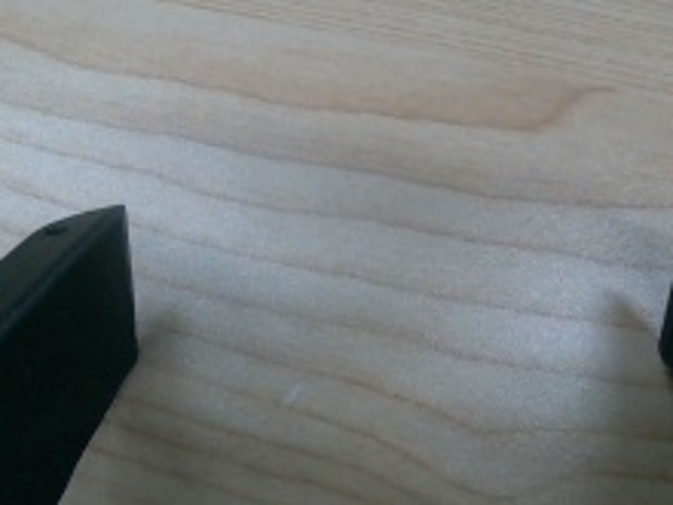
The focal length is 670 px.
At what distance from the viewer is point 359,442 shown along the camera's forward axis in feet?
0.327

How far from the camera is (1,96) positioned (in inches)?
4.88

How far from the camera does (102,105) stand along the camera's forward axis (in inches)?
4.83

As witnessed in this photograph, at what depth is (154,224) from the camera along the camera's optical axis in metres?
0.114

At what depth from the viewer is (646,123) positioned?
119 mm

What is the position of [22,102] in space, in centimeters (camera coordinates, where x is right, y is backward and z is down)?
(-5.9, -12.3, -2.8)

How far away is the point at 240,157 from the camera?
11.8 centimetres

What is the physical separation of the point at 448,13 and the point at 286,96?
0.122ft

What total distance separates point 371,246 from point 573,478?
1.81 inches

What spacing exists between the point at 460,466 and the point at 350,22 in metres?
0.084

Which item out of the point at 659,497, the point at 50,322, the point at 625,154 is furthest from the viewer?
the point at 625,154

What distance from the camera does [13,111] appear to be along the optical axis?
123 millimetres

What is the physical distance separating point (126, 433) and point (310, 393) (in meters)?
0.028

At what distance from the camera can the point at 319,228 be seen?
0.113 metres

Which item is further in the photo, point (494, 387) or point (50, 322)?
point (494, 387)

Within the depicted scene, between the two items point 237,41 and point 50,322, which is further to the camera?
point 237,41

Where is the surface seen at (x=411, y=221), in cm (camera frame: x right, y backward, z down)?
(1.3, -11.3, -0.5)

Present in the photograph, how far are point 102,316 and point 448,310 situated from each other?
0.053 m

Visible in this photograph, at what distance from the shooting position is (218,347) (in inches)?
4.15

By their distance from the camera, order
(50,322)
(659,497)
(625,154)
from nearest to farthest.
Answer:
(50,322) → (659,497) → (625,154)

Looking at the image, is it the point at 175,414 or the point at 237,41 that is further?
the point at 237,41

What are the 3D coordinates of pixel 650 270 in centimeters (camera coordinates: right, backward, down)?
(5.1, -10.9, 0.3)

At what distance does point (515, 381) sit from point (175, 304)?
0.055 metres
